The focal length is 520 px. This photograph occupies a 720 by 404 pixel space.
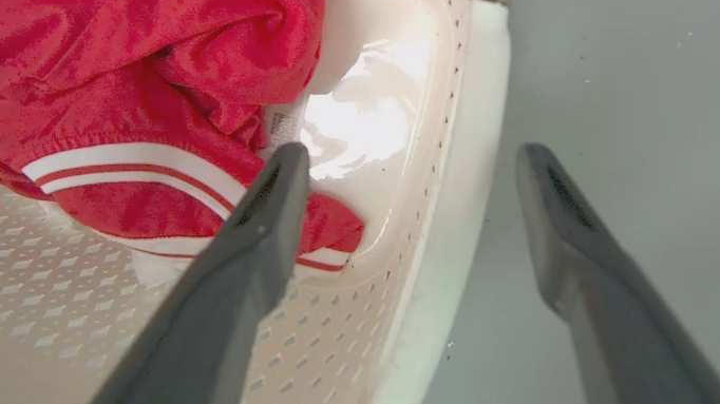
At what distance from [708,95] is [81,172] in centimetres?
29.9

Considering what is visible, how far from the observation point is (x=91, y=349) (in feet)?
0.77

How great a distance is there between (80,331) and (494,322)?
19.2 centimetres

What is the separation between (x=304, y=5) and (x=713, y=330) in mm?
256

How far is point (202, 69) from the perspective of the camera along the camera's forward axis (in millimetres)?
247

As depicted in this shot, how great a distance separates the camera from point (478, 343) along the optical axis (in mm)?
282

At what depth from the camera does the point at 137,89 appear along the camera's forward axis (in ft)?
0.81

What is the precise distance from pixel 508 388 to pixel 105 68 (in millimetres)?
253

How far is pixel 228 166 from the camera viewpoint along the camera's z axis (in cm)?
27.7

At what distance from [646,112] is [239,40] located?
0.663 ft

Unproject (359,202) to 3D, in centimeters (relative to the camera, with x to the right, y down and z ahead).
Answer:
(0.0, 0.0, 29.2)

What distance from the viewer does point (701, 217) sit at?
249mm

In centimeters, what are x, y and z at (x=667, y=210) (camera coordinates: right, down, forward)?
(15.4, 0.5, 25.3)

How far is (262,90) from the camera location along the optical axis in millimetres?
259

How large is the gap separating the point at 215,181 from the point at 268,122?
0.153 feet

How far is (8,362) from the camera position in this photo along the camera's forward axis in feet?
0.74

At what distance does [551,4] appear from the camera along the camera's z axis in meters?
0.25

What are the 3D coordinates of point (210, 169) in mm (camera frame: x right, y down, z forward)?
(-74, -17, 268)
